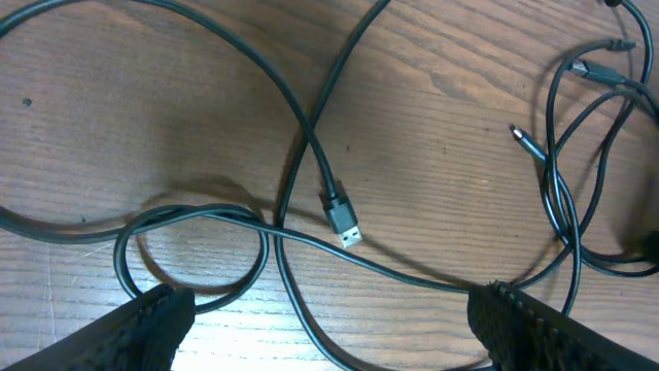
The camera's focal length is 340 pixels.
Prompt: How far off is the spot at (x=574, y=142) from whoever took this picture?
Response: about 256 mm

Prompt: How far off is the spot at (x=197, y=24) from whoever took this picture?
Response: about 173 mm

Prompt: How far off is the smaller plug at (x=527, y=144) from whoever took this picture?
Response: about 237 mm

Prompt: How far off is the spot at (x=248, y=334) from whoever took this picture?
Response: about 180 mm

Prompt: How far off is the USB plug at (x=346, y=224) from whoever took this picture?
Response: about 191 mm

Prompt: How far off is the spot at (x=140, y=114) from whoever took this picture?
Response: about 165 mm

